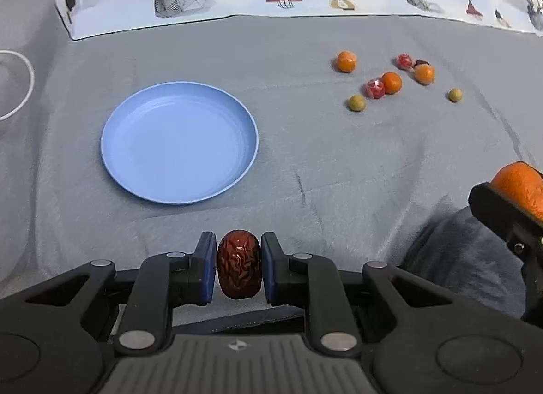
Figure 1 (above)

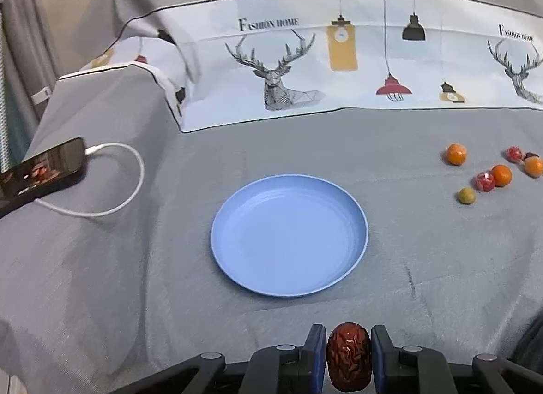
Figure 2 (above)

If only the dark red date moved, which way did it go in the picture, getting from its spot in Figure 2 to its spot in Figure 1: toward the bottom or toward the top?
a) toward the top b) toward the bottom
a
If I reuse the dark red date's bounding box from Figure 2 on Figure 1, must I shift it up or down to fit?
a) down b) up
b
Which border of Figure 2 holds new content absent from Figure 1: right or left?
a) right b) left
b
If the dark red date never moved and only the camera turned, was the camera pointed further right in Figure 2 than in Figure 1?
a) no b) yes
a
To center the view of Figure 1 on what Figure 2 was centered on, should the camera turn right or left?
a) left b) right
a
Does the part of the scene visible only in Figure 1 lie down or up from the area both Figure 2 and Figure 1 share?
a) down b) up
a
